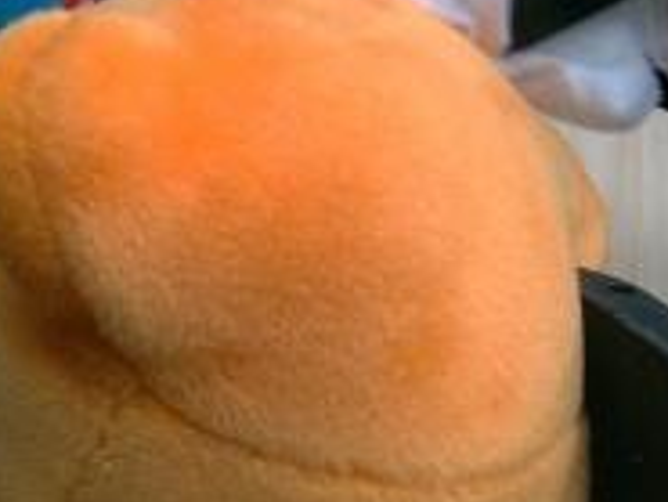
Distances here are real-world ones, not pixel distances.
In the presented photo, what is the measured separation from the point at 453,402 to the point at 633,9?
10.4 centimetres

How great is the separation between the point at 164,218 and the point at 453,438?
0.028 metres

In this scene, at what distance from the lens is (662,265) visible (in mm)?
336

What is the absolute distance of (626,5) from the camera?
14.2cm

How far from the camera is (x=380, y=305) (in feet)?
0.204

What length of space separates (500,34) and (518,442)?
0.071m

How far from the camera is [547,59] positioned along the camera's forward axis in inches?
5.24

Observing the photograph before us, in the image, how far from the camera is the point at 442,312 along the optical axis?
0.213ft

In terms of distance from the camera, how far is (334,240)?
61 mm

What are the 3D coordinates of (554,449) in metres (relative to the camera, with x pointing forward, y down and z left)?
(0.072, 0.017, -0.019)

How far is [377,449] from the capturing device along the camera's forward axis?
6.1 cm

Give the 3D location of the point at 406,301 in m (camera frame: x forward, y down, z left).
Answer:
(0.063, 0.004, -0.005)

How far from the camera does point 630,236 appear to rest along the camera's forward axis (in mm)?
344

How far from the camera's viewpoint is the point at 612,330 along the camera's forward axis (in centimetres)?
8.1

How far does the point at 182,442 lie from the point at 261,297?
1.3 centimetres

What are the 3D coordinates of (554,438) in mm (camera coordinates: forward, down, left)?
(72, 16, -18)
